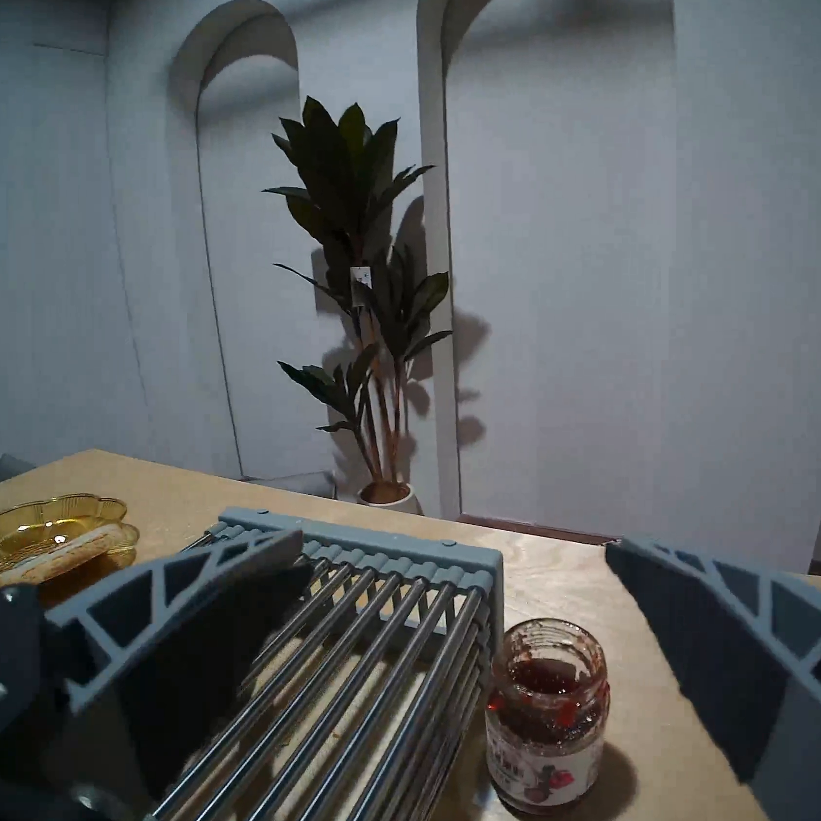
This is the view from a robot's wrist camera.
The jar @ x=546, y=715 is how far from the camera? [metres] The jar @ x=546, y=715 sits about 0.179 metres away.
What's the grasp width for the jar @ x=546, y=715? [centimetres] My estimate is 5.1 centimetres.
